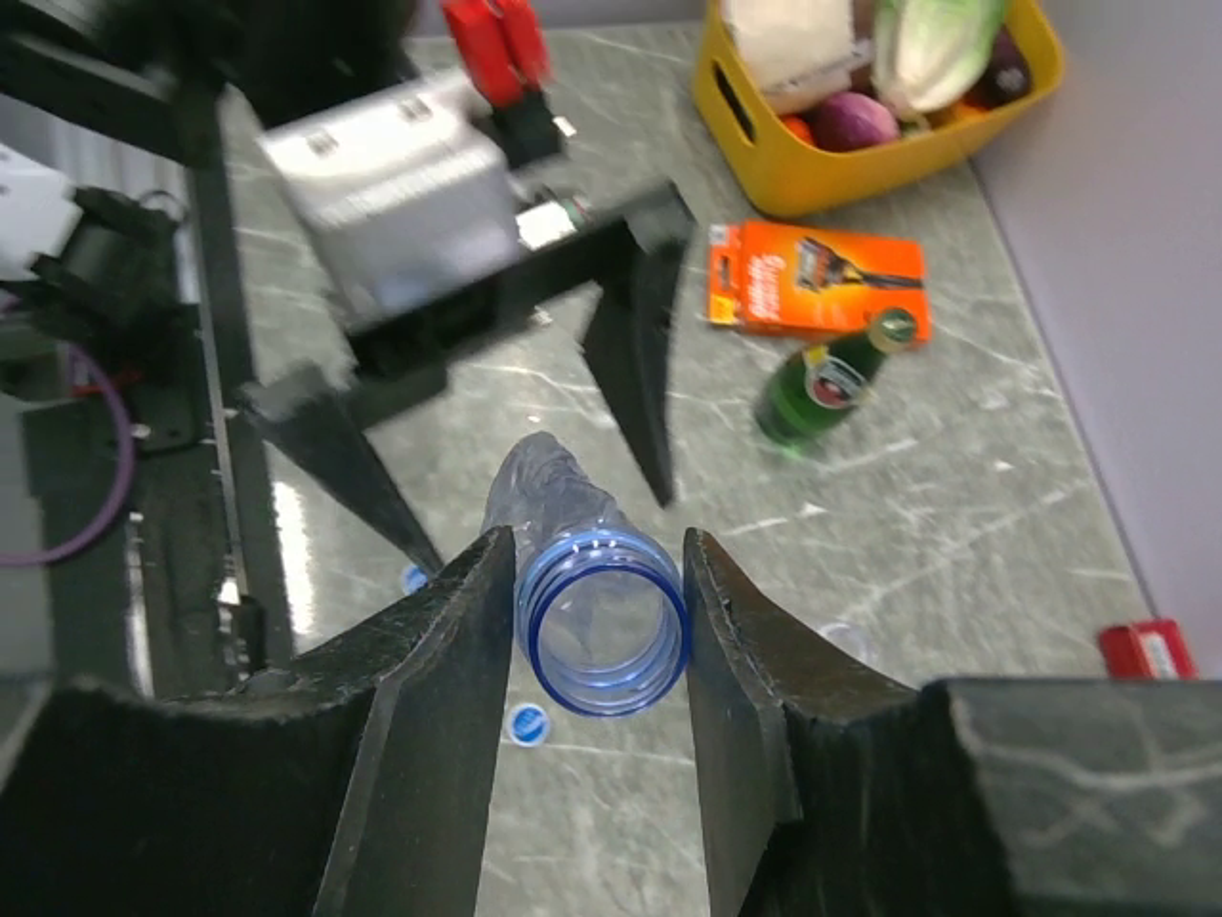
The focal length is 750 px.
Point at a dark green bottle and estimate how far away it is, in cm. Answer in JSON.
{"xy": [821, 383], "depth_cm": 54.3}
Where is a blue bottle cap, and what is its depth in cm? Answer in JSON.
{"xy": [527, 725], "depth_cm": 54.4}
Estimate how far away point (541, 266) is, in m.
0.22
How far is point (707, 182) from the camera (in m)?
0.71
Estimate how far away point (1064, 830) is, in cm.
3.0
